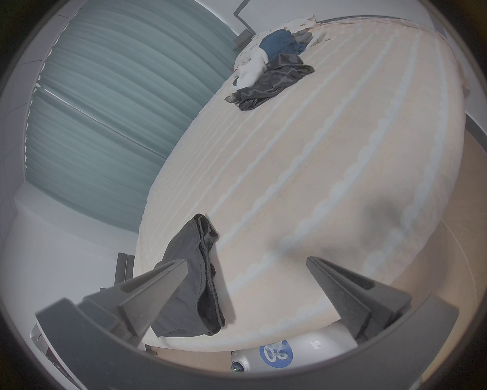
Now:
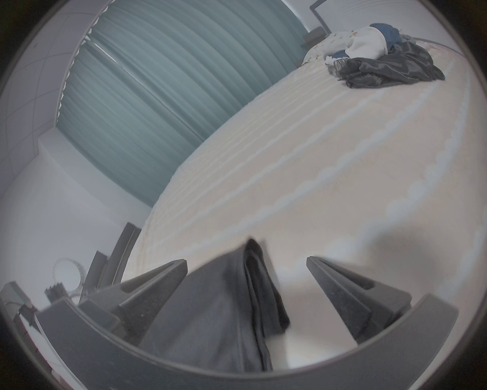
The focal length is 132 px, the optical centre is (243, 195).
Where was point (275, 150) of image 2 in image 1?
[201, 169]
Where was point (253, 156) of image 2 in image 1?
[193, 174]
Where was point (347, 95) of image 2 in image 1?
[237, 120]
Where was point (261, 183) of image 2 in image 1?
[195, 190]
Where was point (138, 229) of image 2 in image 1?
[131, 256]
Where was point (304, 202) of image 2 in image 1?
[206, 194]
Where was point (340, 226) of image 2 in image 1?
[214, 200]
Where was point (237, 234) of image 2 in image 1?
[188, 217]
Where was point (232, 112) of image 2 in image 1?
[185, 126]
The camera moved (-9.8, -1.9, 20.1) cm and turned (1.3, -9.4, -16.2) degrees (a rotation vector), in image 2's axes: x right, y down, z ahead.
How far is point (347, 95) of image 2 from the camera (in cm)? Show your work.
Same point in image 1: (237, 120)
Lens distortion: too large to triangulate
Depth by eye ≈ 17.7 cm
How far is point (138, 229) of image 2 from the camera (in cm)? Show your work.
Same point in image 1: (131, 256)
Lens distortion: too large to triangulate
Depth by eye ≈ 175.5 cm
